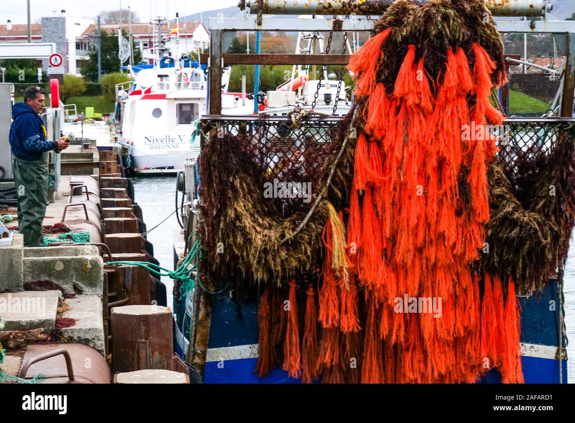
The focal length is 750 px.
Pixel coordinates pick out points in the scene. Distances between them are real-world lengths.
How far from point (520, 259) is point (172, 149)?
27.6 metres

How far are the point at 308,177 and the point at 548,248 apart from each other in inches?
74.8

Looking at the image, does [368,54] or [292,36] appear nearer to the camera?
[368,54]

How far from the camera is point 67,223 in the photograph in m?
10.2

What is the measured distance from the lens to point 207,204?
5.82 metres

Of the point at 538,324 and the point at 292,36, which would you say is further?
the point at 292,36

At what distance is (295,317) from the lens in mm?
6027

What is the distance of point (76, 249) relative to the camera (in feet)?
23.2

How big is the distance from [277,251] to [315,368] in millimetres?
1089

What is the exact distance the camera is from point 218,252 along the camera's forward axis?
5812mm

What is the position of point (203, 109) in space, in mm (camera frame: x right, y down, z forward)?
(-3643, -4389, 32406)

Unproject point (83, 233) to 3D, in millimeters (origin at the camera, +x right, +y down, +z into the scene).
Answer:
(-2480, 267, 9125)

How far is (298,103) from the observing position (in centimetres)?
1484

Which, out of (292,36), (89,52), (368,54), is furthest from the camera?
(89,52)

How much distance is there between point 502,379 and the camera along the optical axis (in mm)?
6020

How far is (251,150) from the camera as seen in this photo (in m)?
5.91

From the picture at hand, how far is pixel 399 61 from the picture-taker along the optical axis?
5469 mm

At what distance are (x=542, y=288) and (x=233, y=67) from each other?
4203cm

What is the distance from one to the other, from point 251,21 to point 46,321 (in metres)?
2.71

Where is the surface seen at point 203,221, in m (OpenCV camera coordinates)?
(-0.66, 0.08, 5.95)

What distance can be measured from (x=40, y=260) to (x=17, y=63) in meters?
61.2
